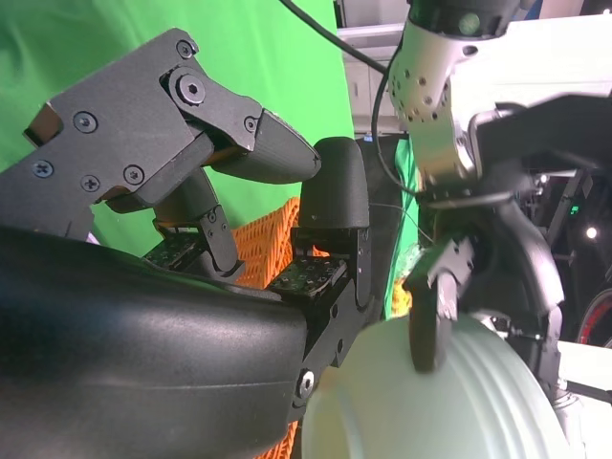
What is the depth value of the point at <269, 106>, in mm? The camera is 484 millimetres from the point at <269, 106>.
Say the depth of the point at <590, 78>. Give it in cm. The point at <590, 78> sits about 202.2 centimetres away.
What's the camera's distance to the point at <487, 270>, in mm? 257 millimetres, roughly.
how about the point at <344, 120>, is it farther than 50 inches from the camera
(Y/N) N.
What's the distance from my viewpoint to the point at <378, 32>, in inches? That's 72.3 inches.
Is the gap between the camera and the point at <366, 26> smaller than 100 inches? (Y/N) Y.
